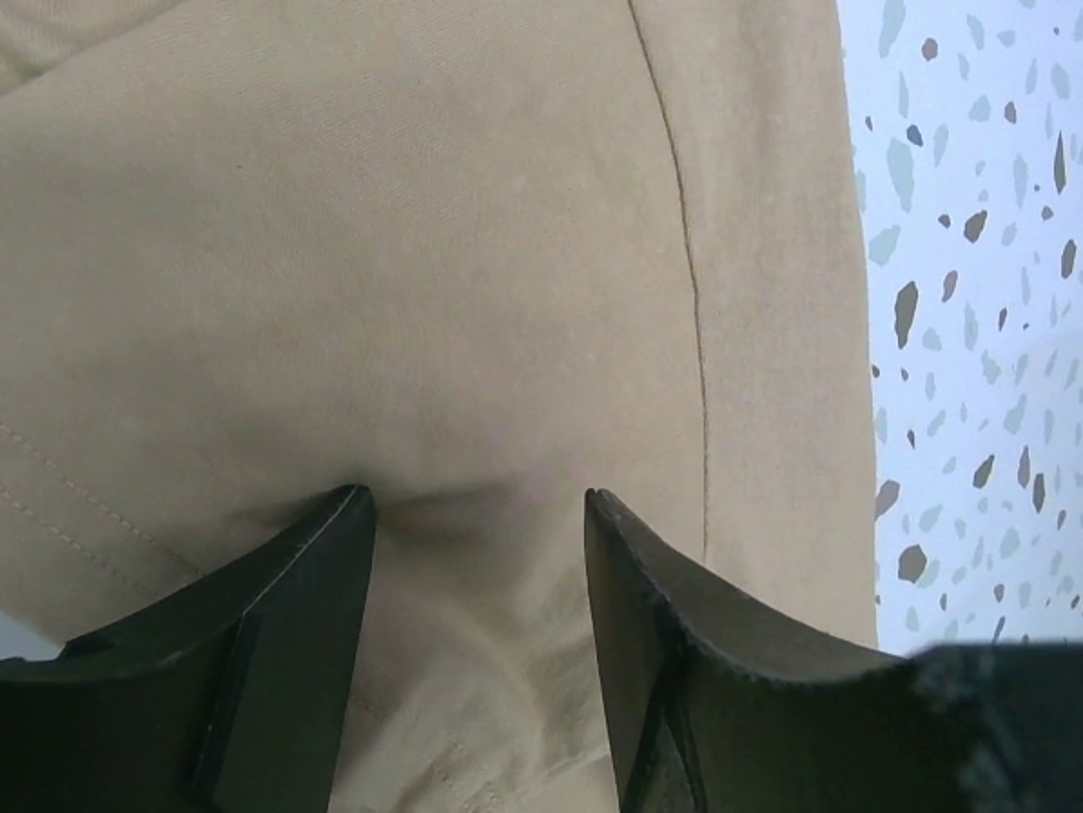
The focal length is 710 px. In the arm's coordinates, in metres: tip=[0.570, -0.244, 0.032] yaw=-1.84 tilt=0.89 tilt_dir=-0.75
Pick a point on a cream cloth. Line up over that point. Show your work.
Cream cloth: at (472, 231)
Going straight down, the gripper lands at: (449, 488)
Error right in the image ≈ 0.006 m
Error up in the image ≈ 0.057 m
Image right, in the arm's axes = (cos(yaw), sin(yaw)) = (cos(-1.84), sin(-1.84)) = (-0.266, -0.964)
Image up, in the arm's axes = (-sin(yaw), cos(yaw)) = (0.964, -0.266)
Move = error right × image right + error up × image up = 0.006 × (-0.266, -0.964) + 0.057 × (0.964, -0.266) = (0.053, -0.021) m
Target = tip + move = (0.570, -0.244) + (0.053, -0.021) = (0.623, -0.265) m
Length of the move = √(0.053² + (-0.021)²) = 0.057 m
Lined up before moving (within 0.02 m)? 0.057 ≥ 0.02, so no
